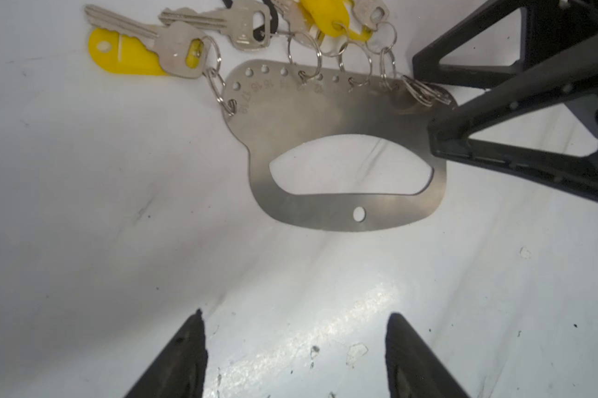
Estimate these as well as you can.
**Question:** A point further along the ray from the yellow key tag at [117, 52] past the yellow-tagged key at [324, 0] lies on which side of the yellow-tagged key at [324, 0], right or left?
**Answer:** right

**Question:** If this photo were mirrored top-to-bottom, would the yellow key tag at [117, 52] appear on the left or right of the yellow-tagged key at [324, 0]?
**Answer:** left

